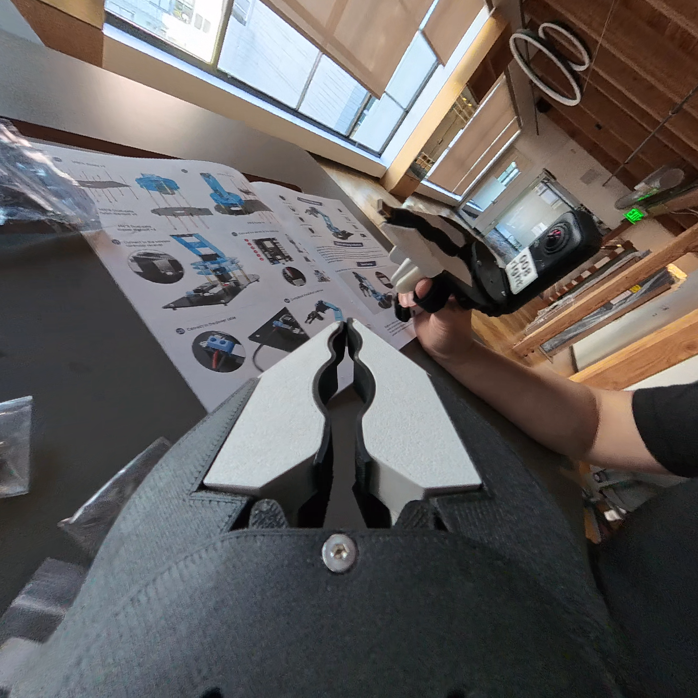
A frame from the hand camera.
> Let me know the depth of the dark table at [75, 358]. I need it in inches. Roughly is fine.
6 inches
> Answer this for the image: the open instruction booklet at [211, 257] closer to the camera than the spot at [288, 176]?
yes
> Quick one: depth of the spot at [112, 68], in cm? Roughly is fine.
225 centimeters
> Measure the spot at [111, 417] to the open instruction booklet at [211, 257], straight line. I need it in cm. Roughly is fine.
15 centimeters
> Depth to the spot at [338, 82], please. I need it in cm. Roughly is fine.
397 centimeters
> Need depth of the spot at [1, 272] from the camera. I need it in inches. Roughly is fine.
6 inches
